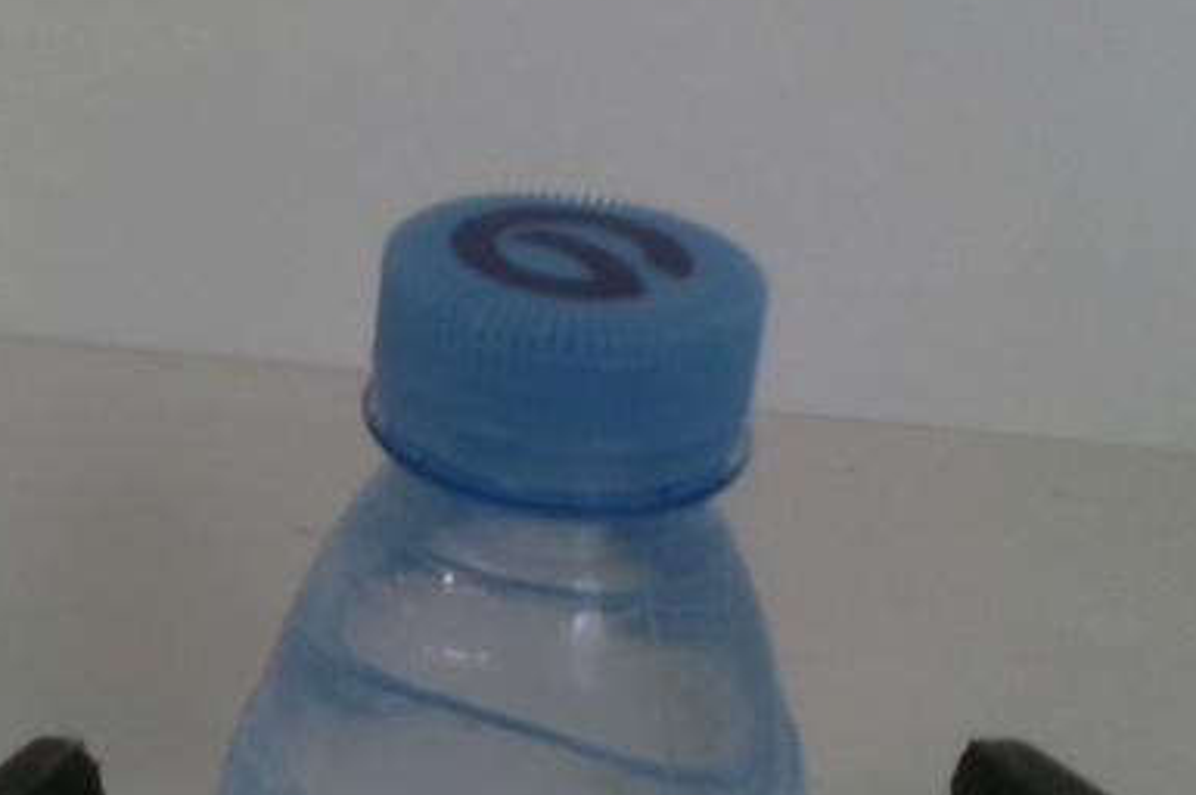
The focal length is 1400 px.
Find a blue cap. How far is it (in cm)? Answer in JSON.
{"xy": [570, 305], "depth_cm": 42.7}
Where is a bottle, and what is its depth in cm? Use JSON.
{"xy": [495, 659], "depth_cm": 32.9}
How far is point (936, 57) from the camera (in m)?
0.387
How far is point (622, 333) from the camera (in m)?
0.428
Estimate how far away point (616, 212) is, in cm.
41.8
